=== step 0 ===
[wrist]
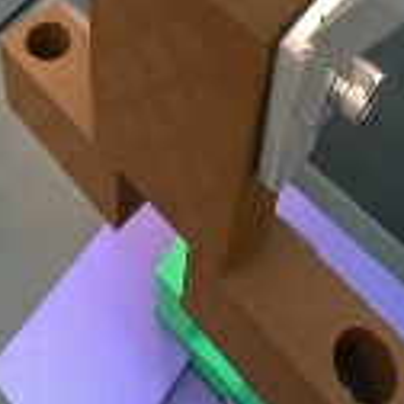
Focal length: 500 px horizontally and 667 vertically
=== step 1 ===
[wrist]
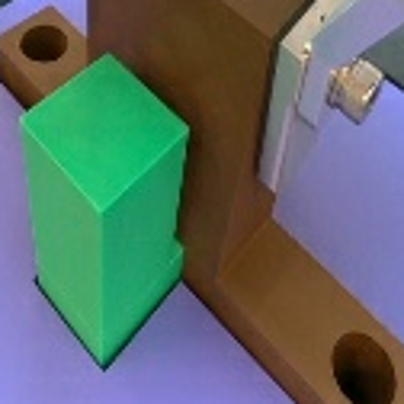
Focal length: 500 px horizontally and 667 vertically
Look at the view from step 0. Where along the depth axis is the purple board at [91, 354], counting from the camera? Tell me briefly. 33.9 cm.
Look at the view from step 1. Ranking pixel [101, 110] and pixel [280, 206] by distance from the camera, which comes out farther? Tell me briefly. Looks like pixel [280, 206].
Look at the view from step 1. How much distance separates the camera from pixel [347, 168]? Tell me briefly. The depth is 20.4 cm.
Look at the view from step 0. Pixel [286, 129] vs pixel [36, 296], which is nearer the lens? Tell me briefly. Pixel [286, 129], I think.
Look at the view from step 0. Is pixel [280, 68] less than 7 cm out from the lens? No.
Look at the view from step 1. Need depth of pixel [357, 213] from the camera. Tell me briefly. It's about 19.3 cm away.
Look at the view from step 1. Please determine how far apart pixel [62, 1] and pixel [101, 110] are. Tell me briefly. The distance is about 12.5 cm.
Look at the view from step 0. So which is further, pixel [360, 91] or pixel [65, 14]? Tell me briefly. Probably pixel [65, 14].
